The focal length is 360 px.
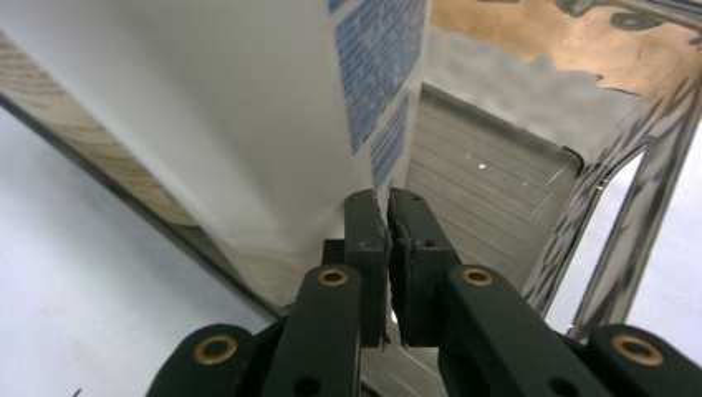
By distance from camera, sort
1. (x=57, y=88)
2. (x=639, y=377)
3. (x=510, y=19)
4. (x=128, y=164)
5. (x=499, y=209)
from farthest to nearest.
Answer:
(x=499, y=209) → (x=510, y=19) → (x=128, y=164) → (x=57, y=88) → (x=639, y=377)

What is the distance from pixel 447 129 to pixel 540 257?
0.080 metres

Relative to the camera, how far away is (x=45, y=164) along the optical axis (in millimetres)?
198

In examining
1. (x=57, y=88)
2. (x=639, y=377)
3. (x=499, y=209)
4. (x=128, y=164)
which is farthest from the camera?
(x=499, y=209)

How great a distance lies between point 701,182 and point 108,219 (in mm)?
294

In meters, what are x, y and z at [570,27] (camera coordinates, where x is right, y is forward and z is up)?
(0.088, 0.142, 0.068)

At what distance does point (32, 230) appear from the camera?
7.09 inches

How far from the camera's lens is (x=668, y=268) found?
0.515 feet

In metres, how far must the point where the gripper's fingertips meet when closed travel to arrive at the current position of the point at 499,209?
0.088

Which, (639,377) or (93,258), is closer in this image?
(639,377)

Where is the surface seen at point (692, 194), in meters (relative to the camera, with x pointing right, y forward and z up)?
(0.165, 0.172, 0.002)

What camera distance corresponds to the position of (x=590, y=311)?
8.9 centimetres

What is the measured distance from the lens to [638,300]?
15.2 centimetres

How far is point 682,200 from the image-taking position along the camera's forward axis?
17.1cm

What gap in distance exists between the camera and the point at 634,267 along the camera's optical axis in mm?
83

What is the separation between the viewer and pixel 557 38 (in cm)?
14.7

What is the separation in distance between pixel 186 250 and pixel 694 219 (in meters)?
0.239

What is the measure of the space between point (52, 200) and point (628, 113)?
27.9cm

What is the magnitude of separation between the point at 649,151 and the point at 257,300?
0.503 feet

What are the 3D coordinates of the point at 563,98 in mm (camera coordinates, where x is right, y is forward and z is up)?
(99, 165, 47)

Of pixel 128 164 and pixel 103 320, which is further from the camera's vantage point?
pixel 103 320

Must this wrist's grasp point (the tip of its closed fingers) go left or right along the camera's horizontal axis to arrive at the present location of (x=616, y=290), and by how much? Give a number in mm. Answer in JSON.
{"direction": "right", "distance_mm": 54}

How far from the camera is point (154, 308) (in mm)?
159

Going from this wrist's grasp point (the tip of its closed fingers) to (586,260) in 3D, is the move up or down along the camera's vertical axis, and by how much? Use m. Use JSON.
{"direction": "down", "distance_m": 0.019}

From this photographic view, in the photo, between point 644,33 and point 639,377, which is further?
point 644,33

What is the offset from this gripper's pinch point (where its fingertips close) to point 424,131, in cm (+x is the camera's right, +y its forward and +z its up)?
(3.2, 8.3, 4.5)

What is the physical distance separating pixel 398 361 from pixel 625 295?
0.089 meters
